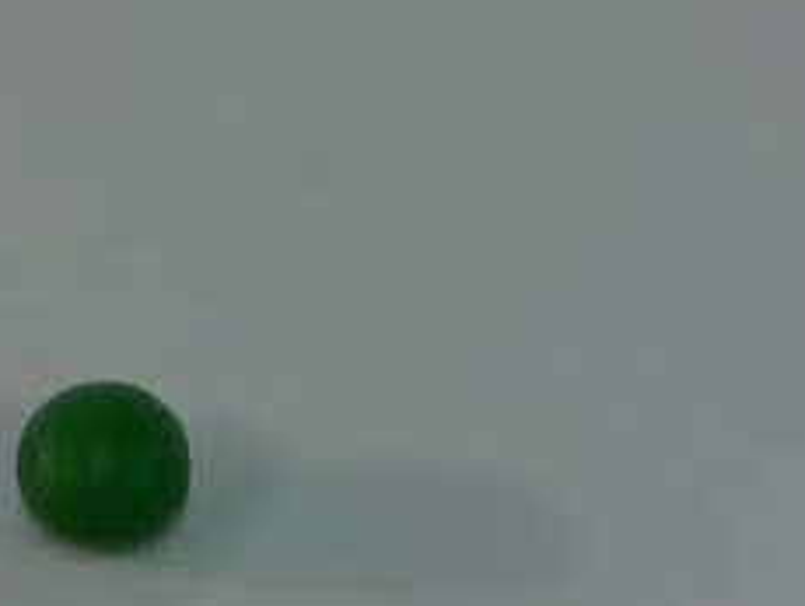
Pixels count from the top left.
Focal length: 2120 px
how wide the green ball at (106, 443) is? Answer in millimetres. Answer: 43
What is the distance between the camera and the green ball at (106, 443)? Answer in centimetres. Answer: 53.0
